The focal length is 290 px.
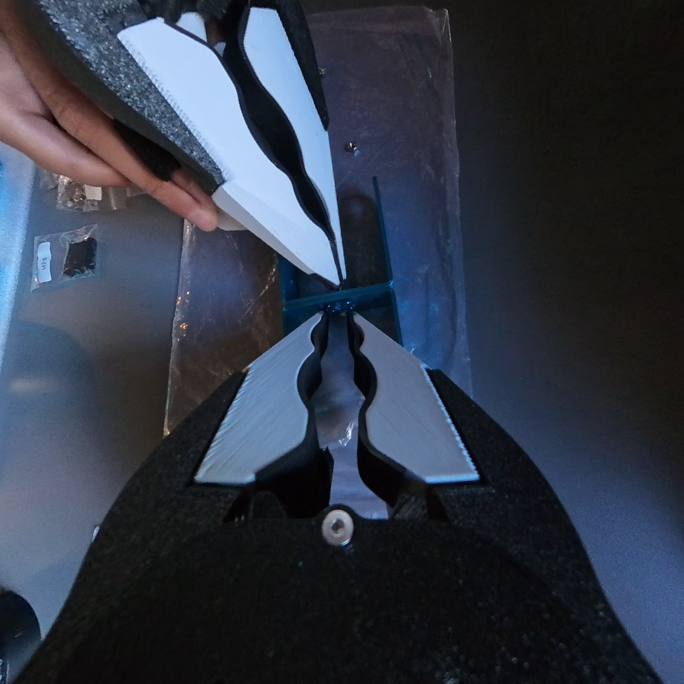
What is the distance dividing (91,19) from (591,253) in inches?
8.01

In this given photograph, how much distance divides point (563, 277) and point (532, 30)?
0.147 meters

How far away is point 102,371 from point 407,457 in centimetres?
21.3

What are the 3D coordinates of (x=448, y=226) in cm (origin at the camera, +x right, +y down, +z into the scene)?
(5.9, -6.4, 15.9)

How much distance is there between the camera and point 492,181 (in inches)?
6.20

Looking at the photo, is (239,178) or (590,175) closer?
(239,178)

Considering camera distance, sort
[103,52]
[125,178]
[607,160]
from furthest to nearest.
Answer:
[607,160]
[125,178]
[103,52]

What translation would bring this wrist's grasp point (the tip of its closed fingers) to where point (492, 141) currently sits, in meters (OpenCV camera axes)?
(0.084, -0.098, 0.008)

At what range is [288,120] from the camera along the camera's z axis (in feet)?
0.366

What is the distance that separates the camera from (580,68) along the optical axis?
0.156 meters

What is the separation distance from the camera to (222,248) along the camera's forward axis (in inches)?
7.31

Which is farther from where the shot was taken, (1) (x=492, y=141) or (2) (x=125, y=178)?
(1) (x=492, y=141)

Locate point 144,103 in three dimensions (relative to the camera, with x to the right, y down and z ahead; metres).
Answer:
(-0.055, -0.067, 0.080)

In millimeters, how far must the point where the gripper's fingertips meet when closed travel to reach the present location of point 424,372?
68

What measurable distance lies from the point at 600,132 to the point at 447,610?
21.9cm

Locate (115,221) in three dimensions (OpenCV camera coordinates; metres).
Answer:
(-0.163, -0.087, 0.206)

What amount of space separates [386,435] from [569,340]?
12.1cm

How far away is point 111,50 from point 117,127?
0.068ft

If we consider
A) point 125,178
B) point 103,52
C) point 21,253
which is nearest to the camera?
point 103,52

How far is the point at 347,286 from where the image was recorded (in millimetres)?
165

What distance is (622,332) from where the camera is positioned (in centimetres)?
13.5

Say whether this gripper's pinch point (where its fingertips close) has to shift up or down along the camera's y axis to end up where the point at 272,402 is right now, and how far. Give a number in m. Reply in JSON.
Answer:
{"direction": "down", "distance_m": 0.032}

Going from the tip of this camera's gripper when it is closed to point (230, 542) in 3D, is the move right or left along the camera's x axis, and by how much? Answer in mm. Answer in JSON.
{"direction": "left", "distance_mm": 19}

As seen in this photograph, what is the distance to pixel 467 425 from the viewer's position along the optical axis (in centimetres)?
7.6

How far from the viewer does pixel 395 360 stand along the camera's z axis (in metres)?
0.100

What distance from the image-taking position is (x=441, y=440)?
72 millimetres

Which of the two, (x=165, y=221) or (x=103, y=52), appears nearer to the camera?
(x=103, y=52)
